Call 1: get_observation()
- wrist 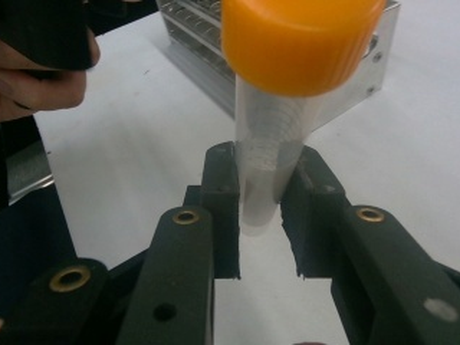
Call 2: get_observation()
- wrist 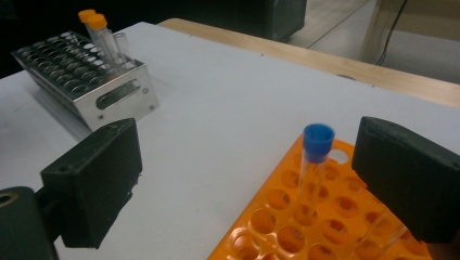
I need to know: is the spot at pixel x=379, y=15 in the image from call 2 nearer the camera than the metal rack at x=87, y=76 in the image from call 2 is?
No.
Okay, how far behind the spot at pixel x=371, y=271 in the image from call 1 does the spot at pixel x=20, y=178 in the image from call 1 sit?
Roughly 46.2 inches.
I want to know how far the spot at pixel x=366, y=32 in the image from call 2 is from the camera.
Roughly 53.1 inches.
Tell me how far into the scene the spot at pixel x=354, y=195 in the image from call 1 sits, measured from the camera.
Roughly 8.2 inches.
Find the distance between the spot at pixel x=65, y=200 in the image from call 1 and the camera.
Roughly 10.0 inches.
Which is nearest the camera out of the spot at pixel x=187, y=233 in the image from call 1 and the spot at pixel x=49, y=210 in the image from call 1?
The spot at pixel x=187, y=233 in the image from call 1.
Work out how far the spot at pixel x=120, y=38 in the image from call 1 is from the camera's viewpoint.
Roughly 17.0 inches.
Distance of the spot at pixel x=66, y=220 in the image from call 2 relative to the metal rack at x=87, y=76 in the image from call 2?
Roughly 11.9 inches.
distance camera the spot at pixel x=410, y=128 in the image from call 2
Roughly 11.3 inches.
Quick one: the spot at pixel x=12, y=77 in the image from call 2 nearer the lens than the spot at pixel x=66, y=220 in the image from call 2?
No.
